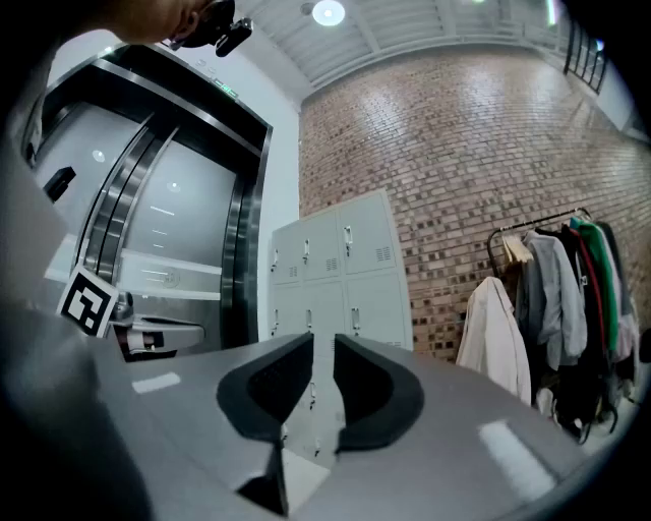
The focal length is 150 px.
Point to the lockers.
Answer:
(341, 274)

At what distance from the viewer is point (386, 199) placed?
0.737 m
